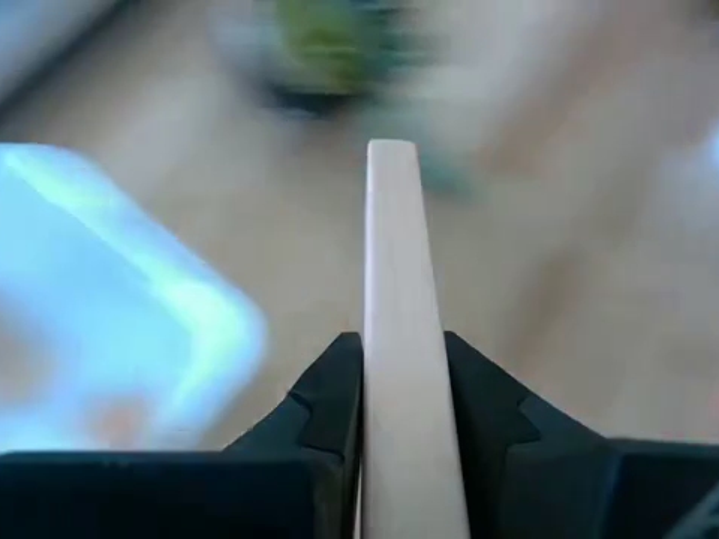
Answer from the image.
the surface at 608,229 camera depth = 0.427 meters
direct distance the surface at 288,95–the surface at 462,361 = 0.232 meters
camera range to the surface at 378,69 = 0.304 meters
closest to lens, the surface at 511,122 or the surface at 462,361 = the surface at 462,361
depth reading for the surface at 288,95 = 0.279 meters
